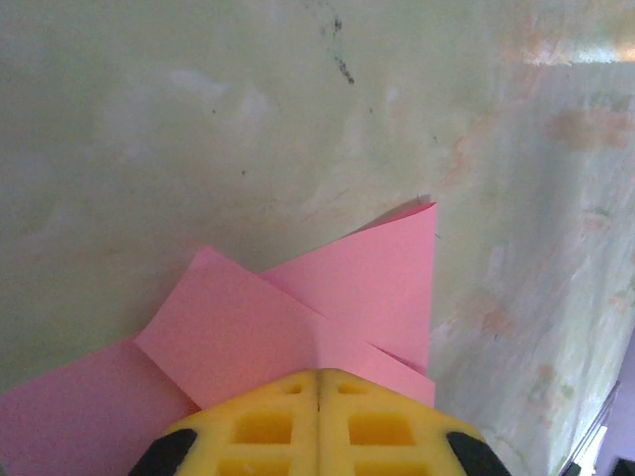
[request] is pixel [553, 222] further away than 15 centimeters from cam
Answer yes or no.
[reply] yes
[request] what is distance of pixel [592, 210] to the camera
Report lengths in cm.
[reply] 23.1 centimeters
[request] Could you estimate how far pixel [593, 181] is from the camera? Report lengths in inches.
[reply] 8.5 inches
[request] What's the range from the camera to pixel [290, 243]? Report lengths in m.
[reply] 0.078 meters
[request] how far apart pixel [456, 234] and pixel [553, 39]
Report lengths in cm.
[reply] 7.8 centimeters
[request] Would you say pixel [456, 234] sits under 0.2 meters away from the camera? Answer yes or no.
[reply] yes
